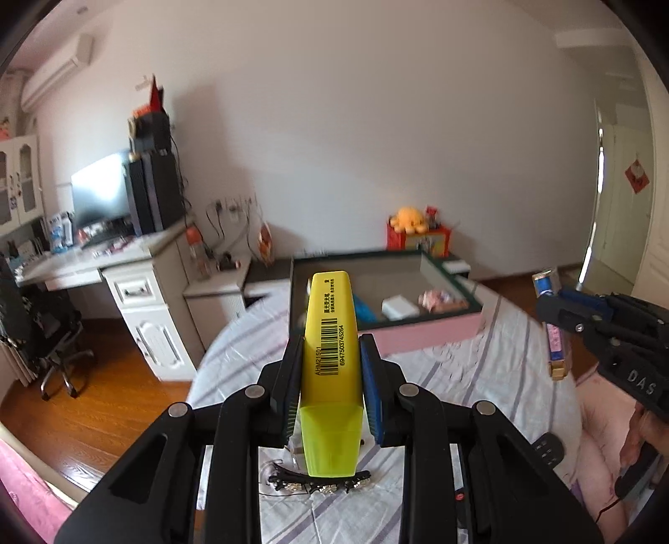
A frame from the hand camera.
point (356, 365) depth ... 102 millimetres
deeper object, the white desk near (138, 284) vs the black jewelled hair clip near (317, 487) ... The white desk
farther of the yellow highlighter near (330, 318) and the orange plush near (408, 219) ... The orange plush
